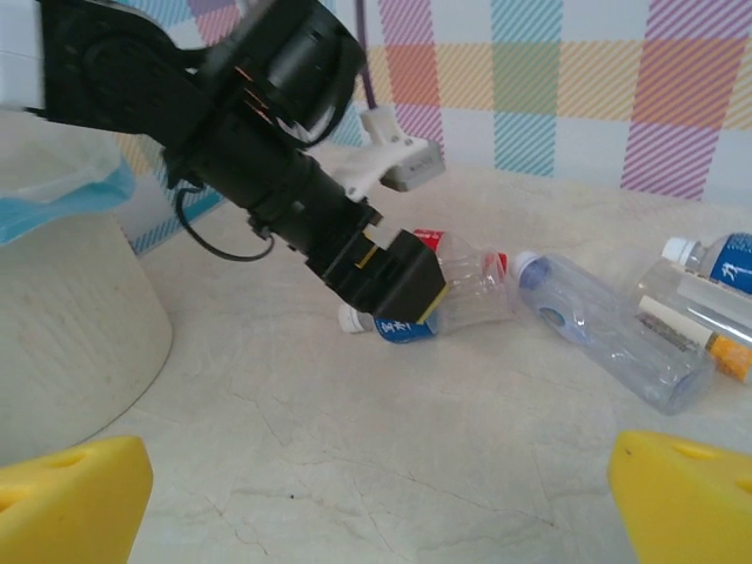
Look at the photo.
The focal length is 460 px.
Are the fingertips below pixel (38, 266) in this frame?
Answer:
Yes.
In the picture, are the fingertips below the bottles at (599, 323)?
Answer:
Yes.
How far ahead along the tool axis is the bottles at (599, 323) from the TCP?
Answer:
0.244 meters.
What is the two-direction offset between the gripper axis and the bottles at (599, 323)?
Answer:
Right 0.178 meters; down 0.115 meters.
